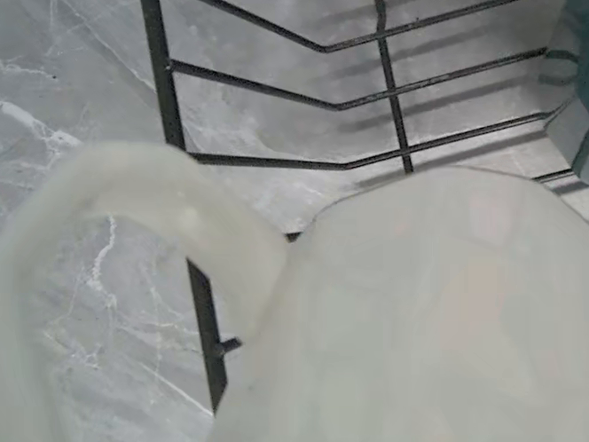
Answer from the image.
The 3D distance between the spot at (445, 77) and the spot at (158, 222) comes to 0.20 meters.
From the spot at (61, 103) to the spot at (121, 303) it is 0.10 meters.
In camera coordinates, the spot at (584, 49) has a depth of 0.15 meters.
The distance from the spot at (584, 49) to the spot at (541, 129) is 0.11 meters.
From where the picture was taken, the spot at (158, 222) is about 0.09 meters away.
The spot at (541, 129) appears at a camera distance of 0.25 meters.
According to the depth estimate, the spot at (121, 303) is 0.32 meters from the camera.
